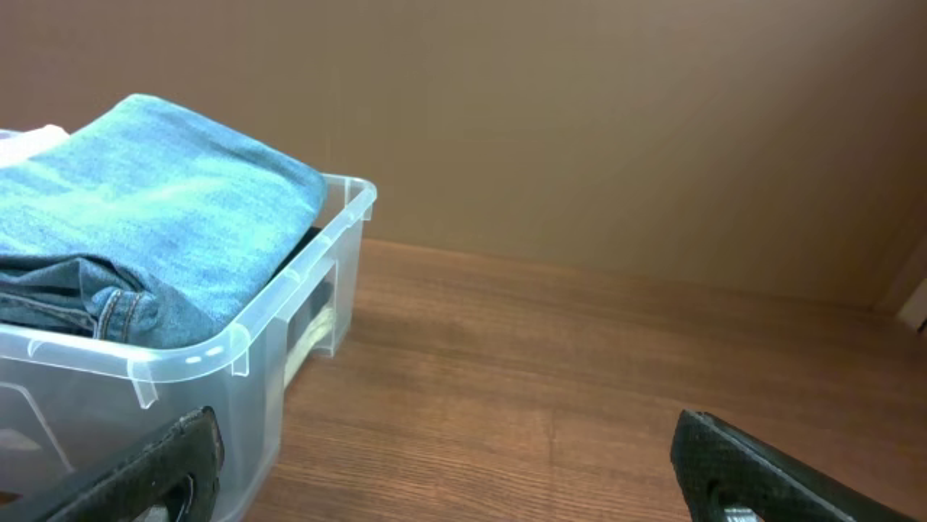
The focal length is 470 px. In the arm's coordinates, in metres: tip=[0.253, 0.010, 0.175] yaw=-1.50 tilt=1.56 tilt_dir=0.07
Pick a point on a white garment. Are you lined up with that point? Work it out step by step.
White garment: pixel (26, 144)
Where the gripper would land if it went straight down: below the picture
Gap right in the picture ≈ -0.337 m
Gap up in the picture ≈ 0.291 m
Picture right, in the arm's axes = (cos(yaw), sin(yaw)) = (cos(-1.50), sin(-1.50)) = (0.071, -0.997)
Picture up, in the arm's axes = (-sin(yaw), cos(yaw)) = (0.997, 0.071)
Move = gap right × picture right + gap up × picture up = -0.337 × (0.071, -0.997) + 0.291 × (0.997, 0.071) = (0.266, 0.357) m
New position = tip + move = (0.253, 0.010) + (0.266, 0.357) = (0.519, 0.367) m
Length of the move = √(0.266² + 0.357²) = 0.445 m
Lined up (within 0.02 m)? 0.445 ≥ 0.02, so no
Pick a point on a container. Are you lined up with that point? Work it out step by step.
Container: pixel (91, 392)
Where the gripper would land if it went straight down: below the picture
Gap right in the picture ≈ -0.149 m
Gap up in the picture ≈ 0.084 m
Picture right, in the arm's axes = (cos(yaw), sin(yaw)) = (cos(-1.50), sin(-1.50)) = (0.071, -0.997)
Picture up, in the arm's axes = (-sin(yaw), cos(yaw)) = (0.997, 0.071)
Move = gap right × picture right + gap up × picture up = -0.149 × (0.071, -0.997) + 0.084 × (0.997, 0.071) = (0.073, 0.155) m
New position = tip + move = (0.253, 0.010) + (0.073, 0.155) = (0.326, 0.165) m
Length of the move = √(0.073² + 0.155²) = 0.171 m
Lined up (within 0.02 m)? 0.171 ≥ 0.02, so no
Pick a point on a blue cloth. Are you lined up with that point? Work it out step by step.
Blue cloth: pixel (160, 212)
Where the gripper would land if it went straight down: below the picture
Gap right in the picture ≈ -0.191 m
Gap up in the picture ≈ 0.213 m
Picture right, in the arm's axes = (cos(yaw), sin(yaw)) = (cos(-1.50), sin(-1.50)) = (0.071, -0.997)
Picture up, in the arm's axes = (-sin(yaw), cos(yaw)) = (0.997, 0.071)
Move = gap right × picture right + gap up × picture up = -0.191 × (0.071, -0.997) + 0.213 × (0.997, 0.071) = (0.199, 0.206) m
New position = tip + move = (0.253, 0.010) + (0.199, 0.206) = (0.452, 0.216) m
Length of the move = √(0.199² + 0.206²) = 0.286 m
Lined up (within 0.02 m)? 0.286 ≥ 0.02, so no
